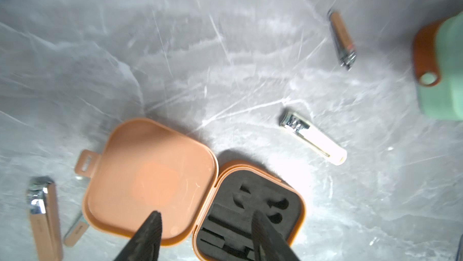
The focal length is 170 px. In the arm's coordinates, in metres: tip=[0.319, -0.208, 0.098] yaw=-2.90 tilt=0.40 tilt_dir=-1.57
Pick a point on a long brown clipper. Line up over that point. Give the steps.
Long brown clipper: at (44, 223)
Going straight down, the gripper lands at: (202, 170)
Offset right in the picture ≈ -0.155 m
Offset up in the picture ≈ -0.048 m
Picture right, in the arm's axes = (cos(yaw), sin(yaw)) = (cos(-2.90), sin(-2.90)) = (-0.971, -0.239)
Picture up, in the arm's axes = (-sin(yaw), cos(yaw)) = (0.239, -0.971)
Move = offset right · picture right + offset up · picture up = -0.155 · (-0.971, -0.239) + (-0.048) · (0.239, -0.971) = (0.139, 0.084) m
New position = tip + move = (0.319, -0.208) + (0.139, 0.084) = (0.458, -0.124) m
Distance to move = √(0.139² + 0.084²) = 0.162 m
Lined up before moving (within 0.02 m)? 0.162 ≥ 0.02, so no
